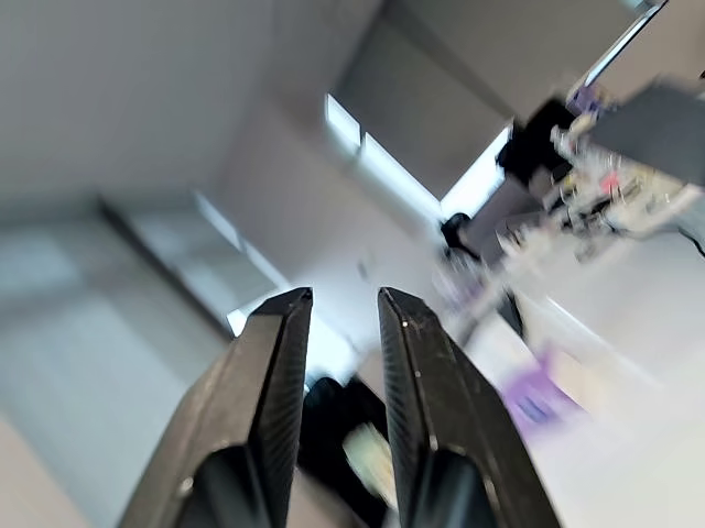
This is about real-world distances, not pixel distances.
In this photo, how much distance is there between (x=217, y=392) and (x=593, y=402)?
21.51 inches

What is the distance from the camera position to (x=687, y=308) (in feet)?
1.397

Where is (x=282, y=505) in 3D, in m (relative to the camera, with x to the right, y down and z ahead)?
(-0.014, 0.042, 0.064)

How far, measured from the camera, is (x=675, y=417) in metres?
0.331

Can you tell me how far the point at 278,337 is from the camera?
0.223ft

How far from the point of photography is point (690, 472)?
28.2 centimetres

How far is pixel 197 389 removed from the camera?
60mm

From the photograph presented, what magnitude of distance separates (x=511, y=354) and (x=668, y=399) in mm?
204

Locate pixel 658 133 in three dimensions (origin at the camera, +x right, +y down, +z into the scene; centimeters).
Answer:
(39.4, -19.6, 42.9)

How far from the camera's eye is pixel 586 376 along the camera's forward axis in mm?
505

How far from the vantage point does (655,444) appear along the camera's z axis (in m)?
0.330

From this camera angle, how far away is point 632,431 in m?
0.365

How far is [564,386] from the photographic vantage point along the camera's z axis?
0.477m

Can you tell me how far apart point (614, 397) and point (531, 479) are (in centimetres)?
49.9

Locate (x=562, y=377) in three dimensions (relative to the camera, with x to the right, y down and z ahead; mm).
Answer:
(304, 137, 490)
